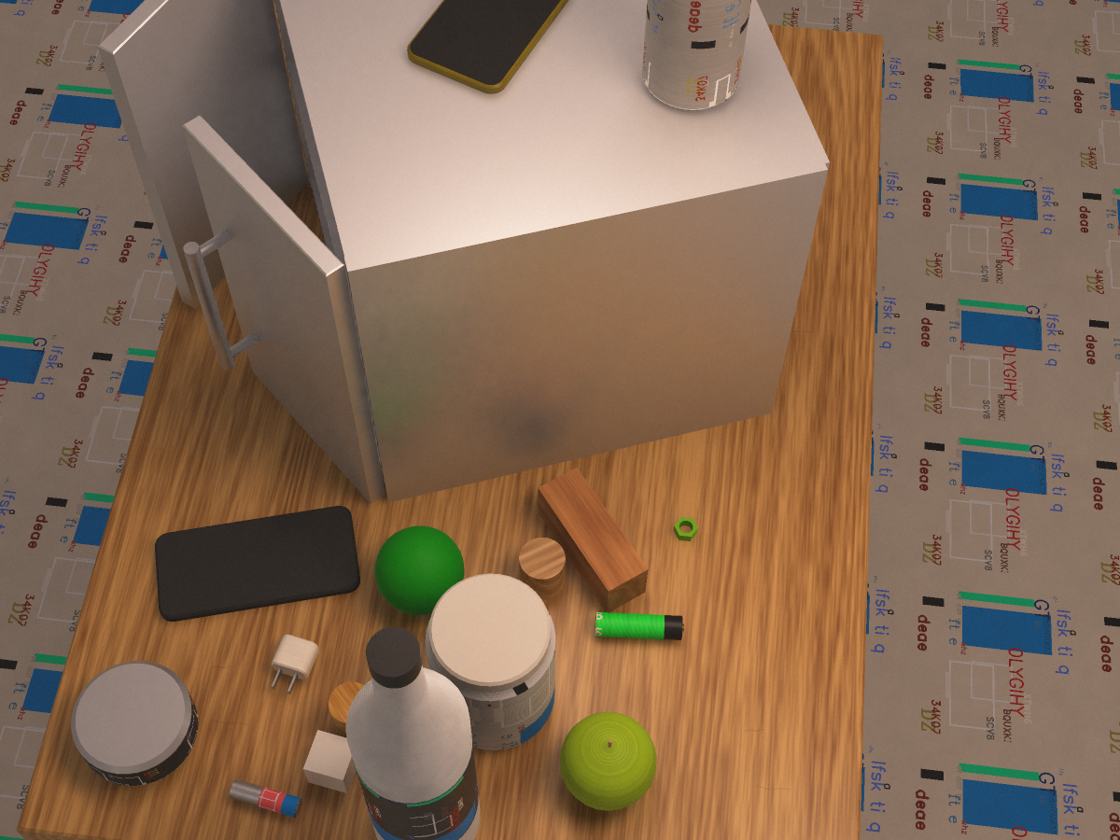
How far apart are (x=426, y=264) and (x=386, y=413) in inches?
6.79

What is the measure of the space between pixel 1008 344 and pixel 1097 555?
13.49 inches

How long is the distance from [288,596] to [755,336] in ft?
1.320

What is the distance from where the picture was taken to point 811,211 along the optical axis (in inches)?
43.61

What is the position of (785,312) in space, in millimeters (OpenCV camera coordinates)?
(166, -79, 1210)

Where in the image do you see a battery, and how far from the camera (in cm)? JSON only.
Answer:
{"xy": [265, 798], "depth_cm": 115.9}

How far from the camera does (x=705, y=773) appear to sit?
1.185 meters

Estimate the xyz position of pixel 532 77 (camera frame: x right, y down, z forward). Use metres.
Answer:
(-0.019, -0.232, 1.112)

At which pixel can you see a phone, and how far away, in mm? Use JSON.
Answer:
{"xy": [256, 563], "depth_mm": 1258}

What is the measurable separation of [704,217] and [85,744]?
565 millimetres

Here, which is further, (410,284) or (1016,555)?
(1016,555)

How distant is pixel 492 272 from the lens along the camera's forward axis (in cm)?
106.9

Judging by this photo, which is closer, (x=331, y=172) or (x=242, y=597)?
(x=331, y=172)

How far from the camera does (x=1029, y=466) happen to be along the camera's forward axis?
225.9 cm

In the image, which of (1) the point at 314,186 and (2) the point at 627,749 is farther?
(1) the point at 314,186

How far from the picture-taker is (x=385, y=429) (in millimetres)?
1200

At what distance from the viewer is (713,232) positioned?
3.604 ft

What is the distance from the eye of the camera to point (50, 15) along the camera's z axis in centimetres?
267.2

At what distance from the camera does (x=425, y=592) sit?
1.198 metres
